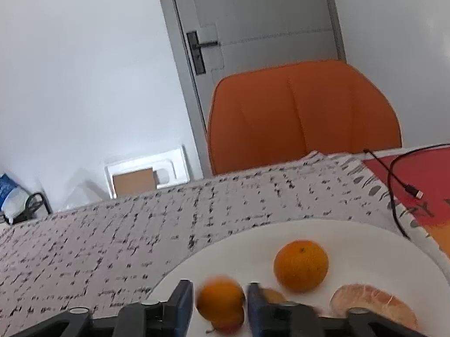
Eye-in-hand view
Should a rope on the small orange at (302,260) be pulled rightwards to centre it in the frame?
A. yes
B. no

B.

Would the white plate at (365,254) be cut away before the middle if you cropped the photo bit by bit from its left side?
A. no
B. yes

A.

